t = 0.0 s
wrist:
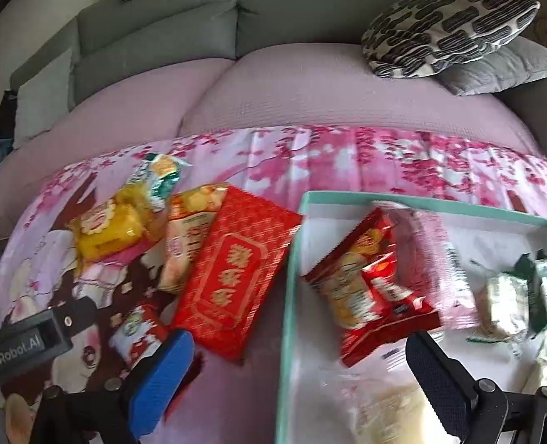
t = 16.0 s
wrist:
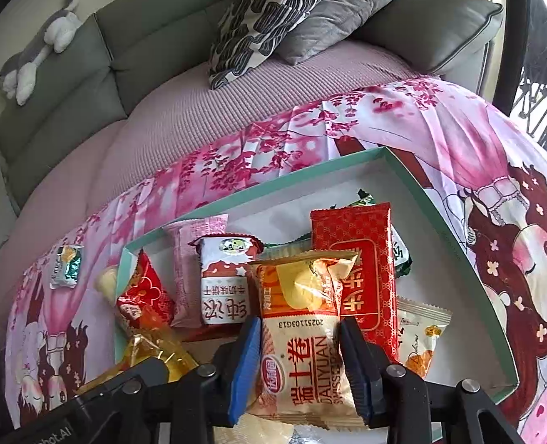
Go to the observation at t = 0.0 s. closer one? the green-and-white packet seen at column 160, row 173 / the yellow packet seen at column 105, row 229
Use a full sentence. Looking at the green-and-white packet seen at column 160, row 173 and the yellow packet seen at column 105, row 229, the camera sits closer to the yellow packet.
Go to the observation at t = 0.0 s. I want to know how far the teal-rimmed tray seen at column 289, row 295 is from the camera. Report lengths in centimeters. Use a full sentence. The teal-rimmed tray seen at column 289, row 295 has a depth from the camera of 15.0 centimetres.
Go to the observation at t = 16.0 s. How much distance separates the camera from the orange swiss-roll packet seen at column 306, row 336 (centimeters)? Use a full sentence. The orange swiss-roll packet seen at column 306, row 336 sits 9.9 centimetres from the camera.
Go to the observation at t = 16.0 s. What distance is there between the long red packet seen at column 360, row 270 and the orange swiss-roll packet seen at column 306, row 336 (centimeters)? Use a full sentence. The long red packet seen at column 360, row 270 and the orange swiss-roll packet seen at column 306, row 336 are 6.9 centimetres apart.
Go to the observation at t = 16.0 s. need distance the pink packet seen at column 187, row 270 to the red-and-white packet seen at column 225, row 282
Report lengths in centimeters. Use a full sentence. The distance separating the pink packet seen at column 187, row 270 and the red-and-white packet seen at column 225, row 282 is roughly 4.4 centimetres.
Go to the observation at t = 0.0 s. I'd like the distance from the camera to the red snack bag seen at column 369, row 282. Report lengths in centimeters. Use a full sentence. The depth of the red snack bag seen at column 369, row 282 is 12.2 centimetres.
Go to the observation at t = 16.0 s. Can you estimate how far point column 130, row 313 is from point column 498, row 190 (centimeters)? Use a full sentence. The Euclidean distance from point column 498, row 190 to point column 130, row 313 measures 35.7 centimetres.
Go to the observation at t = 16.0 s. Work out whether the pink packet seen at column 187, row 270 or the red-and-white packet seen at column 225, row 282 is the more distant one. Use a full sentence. Measured from the camera, the farther of the pink packet seen at column 187, row 270 and the red-and-white packet seen at column 225, row 282 is the pink packet.
